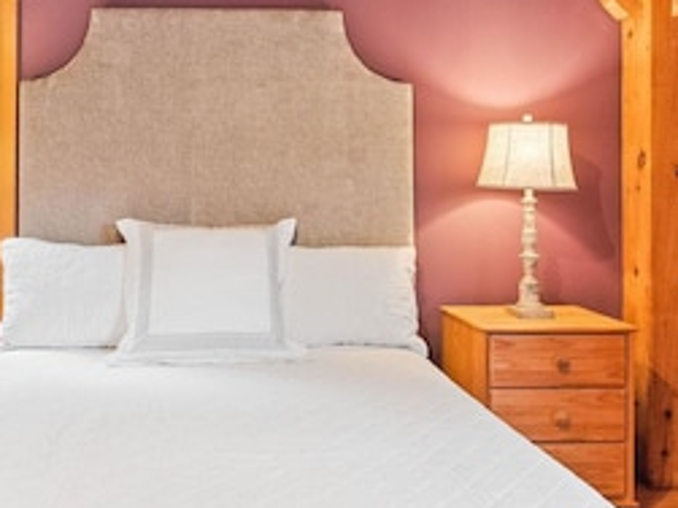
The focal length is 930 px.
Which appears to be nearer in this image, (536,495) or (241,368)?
(536,495)

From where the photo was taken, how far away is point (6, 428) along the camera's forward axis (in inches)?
83.0

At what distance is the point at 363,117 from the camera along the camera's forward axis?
3.43 meters

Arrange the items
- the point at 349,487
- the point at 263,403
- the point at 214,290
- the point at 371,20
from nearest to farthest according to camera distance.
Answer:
the point at 349,487 < the point at 263,403 < the point at 214,290 < the point at 371,20

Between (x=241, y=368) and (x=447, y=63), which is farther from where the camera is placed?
(x=447, y=63)

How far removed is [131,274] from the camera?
3.01 metres

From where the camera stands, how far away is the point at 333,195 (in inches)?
135

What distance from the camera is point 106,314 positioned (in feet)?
9.88

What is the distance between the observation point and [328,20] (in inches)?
133

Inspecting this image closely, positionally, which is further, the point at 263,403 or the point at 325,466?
the point at 263,403

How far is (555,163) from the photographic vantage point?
10.7 ft

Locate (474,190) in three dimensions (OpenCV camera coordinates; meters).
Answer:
(0.50, -0.25, 3.62)

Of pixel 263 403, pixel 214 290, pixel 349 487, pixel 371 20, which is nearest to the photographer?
pixel 349 487

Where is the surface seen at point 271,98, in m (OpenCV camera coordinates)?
(-0.25, -0.57, 3.37)

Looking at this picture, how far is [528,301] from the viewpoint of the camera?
3346 millimetres

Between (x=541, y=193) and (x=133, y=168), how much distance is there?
61.3 inches

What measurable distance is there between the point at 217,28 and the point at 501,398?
1603mm

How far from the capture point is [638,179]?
11.7 ft

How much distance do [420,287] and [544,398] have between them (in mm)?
652

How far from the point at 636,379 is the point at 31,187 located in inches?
90.7

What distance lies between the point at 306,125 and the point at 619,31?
1.27m

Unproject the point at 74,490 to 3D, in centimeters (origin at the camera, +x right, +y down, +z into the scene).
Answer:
(-50, 44, 174)

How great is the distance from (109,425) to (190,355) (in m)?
0.70
